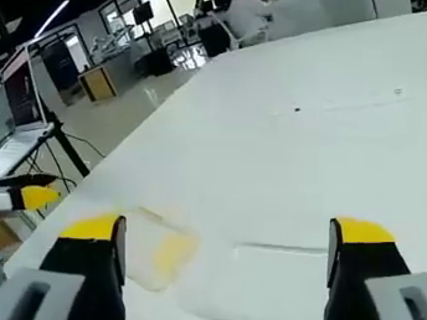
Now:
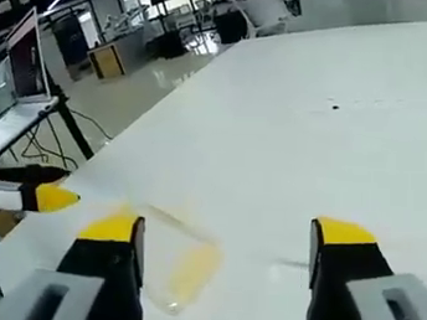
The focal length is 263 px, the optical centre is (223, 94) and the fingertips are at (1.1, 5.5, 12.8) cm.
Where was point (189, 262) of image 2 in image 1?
[170, 250]
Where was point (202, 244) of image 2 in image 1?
[181, 234]
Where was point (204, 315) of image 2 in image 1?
[185, 293]
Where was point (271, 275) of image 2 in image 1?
[243, 257]
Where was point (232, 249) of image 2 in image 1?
[208, 237]
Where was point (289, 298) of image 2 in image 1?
[262, 274]
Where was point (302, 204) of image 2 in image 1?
[278, 198]
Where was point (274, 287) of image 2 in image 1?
[248, 265]
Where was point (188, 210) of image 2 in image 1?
[170, 208]
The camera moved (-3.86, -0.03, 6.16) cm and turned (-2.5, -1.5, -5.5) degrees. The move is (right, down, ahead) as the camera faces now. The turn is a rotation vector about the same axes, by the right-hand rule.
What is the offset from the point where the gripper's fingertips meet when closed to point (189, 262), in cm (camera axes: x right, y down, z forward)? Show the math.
Match in image 1: (170, 250)
Lens distortion: noticeable, but triangulation still works here
Without the rotation = (170, 250) rotated by (2.5, 1.5, 5.5) degrees = (165, 229)
Parallax in y = 229 - 262 = -33 px
Pixels from centre = 229 - 94 = 135 px
Depth = (focal length * move down - pixels from centre * move ahead) / parallax = (263 * (-0.03) - 135 * 6.16) / (-33) = (-7.89 - 831.6) / (-33) = -839.49 / (-33) = 25.4 cm
Right of the camera: about -3.8 cm
Down from the camera: about 19.2 cm
From the fingertips = (right, down, depth) - fingertips = (-3.8, 19.2, 25.4) - (1.1, 5.5, 12.8) = (-4.9, 13.7, 12.6) cm
Would the fingertips close on that exact spot? no
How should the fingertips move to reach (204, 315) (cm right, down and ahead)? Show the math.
Match in image 1: (185, 293)
Lens distortion: too large to triangulate
Depth by eye: about 18.4 cm
Right of the camera: about -1.8 cm
Down from the camera: about 21.2 cm
From the fingertips = (right, down, depth) - fingertips = (-1.8, 21.2, 18.4) - (1.1, 5.5, 12.8) = (-2.9, 15.7, 5.6) cm
Would the fingertips close on that exact spot? no
